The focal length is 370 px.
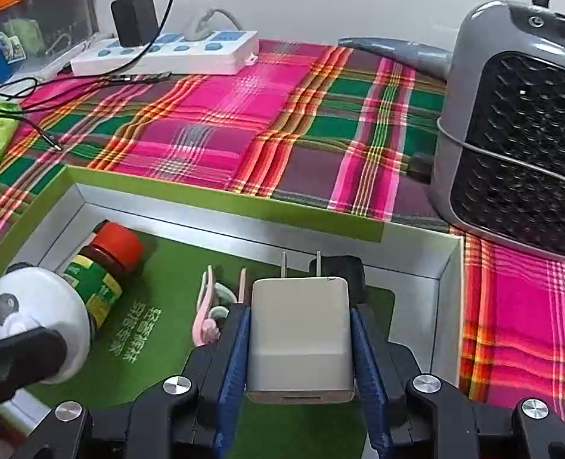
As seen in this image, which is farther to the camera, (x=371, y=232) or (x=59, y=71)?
(x=59, y=71)

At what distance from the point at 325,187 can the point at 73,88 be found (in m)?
0.355

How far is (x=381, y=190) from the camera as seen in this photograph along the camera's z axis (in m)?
0.223

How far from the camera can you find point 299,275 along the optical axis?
0.186 meters

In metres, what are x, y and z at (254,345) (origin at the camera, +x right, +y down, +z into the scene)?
(-0.009, 0.036, 0.109)

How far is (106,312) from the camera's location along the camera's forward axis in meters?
0.166

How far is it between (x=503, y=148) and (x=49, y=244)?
269mm

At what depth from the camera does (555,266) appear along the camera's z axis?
180 millimetres

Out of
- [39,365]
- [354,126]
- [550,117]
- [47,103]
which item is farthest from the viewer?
[47,103]

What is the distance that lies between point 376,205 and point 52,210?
0.209m

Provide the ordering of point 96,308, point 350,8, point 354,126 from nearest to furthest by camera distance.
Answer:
point 96,308 → point 354,126 → point 350,8

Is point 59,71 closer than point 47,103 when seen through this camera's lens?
No

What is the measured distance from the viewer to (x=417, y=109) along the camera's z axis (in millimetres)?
295

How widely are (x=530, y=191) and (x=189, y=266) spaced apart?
0.600ft

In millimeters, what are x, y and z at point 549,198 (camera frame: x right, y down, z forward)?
(132, -15, 146)

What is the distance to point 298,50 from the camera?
0.391m

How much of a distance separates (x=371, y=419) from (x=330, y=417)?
0.068 metres

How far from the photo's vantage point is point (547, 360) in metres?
0.142

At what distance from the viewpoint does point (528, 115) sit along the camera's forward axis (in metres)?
0.129

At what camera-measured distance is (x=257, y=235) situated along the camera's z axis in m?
0.196

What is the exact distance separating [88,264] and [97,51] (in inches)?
15.11

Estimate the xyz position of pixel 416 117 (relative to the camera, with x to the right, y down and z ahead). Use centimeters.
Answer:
(11.4, -9.5, 28.8)

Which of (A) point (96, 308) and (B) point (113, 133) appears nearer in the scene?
(A) point (96, 308)
